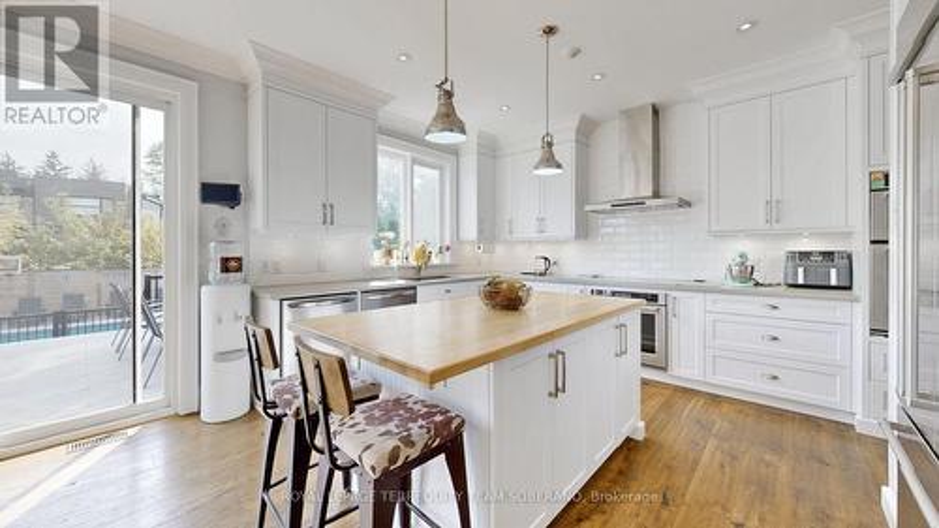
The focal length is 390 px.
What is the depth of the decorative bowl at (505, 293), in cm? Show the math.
Opposite edges: (480, 293), (531, 293)
Real size ≈ 26.6 cm
Apparent size = 531 - 480 = 51 px
Depth = focal length * real size / apparent size = 390 * 26.6 / 51 = 203.4 cm
